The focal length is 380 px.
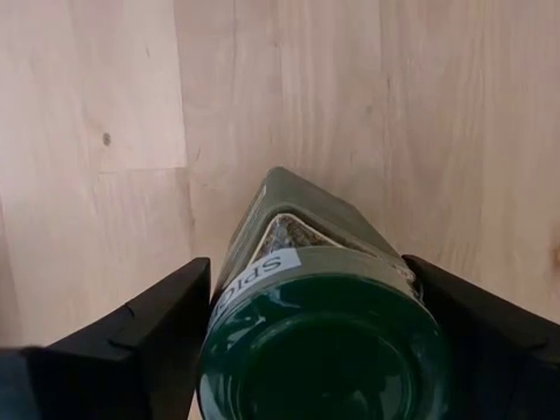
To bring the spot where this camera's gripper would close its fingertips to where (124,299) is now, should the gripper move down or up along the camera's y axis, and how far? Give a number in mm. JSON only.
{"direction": "down", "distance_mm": 24}

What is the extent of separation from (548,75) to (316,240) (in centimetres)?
16.8

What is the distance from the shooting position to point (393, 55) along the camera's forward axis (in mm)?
176

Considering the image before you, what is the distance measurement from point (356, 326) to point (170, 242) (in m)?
0.137

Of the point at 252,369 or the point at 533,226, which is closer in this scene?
the point at 252,369

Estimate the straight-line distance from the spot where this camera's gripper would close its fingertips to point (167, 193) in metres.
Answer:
0.097

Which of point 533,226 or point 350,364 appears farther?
point 533,226

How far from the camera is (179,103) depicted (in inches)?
6.91

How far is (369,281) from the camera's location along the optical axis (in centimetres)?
6.3

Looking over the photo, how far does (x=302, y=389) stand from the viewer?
64 millimetres

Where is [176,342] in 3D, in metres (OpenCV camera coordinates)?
(-0.020, 0.026, 0.073)

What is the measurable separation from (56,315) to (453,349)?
0.606 ft

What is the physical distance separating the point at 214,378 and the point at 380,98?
15.1 cm

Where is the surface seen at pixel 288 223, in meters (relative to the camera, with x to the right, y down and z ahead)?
(0.002, 0.003, 0.086)

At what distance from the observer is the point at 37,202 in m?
0.179

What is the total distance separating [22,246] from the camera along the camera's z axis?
0.181m

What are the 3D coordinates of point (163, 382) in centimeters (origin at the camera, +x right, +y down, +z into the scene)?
(-2.1, 3.1, 6.7)

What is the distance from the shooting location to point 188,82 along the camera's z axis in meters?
0.175

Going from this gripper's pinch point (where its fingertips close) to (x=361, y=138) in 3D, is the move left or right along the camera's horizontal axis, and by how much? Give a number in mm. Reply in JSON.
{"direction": "right", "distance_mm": 31}

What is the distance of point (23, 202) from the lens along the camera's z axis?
0.178m

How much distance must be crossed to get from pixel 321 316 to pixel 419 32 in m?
0.161

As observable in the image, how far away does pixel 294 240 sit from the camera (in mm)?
79

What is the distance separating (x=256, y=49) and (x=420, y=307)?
146mm

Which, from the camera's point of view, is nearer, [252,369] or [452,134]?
[252,369]

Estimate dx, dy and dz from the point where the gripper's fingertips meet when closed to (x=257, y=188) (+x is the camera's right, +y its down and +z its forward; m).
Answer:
(-0.018, -0.031, 0.072)
